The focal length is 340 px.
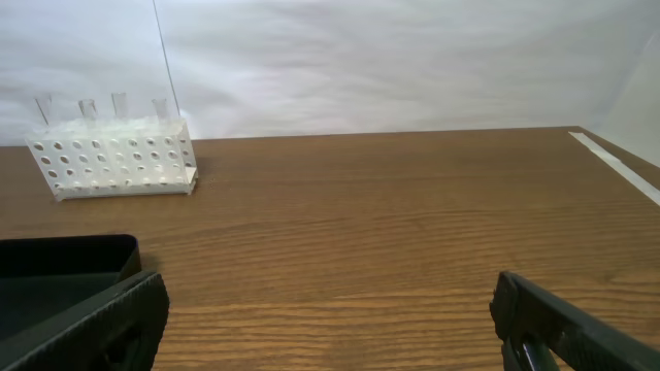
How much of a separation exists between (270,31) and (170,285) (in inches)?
15.91

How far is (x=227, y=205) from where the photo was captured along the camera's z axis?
0.435 metres

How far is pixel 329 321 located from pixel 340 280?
4.7 centimetres

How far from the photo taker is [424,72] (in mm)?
583

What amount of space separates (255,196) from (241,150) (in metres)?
0.149

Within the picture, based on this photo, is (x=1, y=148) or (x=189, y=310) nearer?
(x=189, y=310)

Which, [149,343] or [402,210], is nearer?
[149,343]

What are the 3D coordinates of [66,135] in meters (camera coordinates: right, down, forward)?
(-0.318, -0.065, 0.402)

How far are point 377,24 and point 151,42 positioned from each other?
14.08 inches

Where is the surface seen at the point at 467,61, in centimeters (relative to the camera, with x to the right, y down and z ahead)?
(23.7, -22.1, 57.8)

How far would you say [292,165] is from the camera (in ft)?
1.734

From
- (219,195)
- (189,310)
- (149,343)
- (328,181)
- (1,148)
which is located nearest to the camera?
(149,343)

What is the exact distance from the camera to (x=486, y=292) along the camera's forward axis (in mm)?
315

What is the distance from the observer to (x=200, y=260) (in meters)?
0.349

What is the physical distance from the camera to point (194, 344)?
0.268 metres

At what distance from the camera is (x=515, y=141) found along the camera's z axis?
1.994 ft

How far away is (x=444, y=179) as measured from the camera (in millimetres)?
490

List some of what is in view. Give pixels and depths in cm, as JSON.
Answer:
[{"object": "pale strip", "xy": [619, 164], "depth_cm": 53.5}]
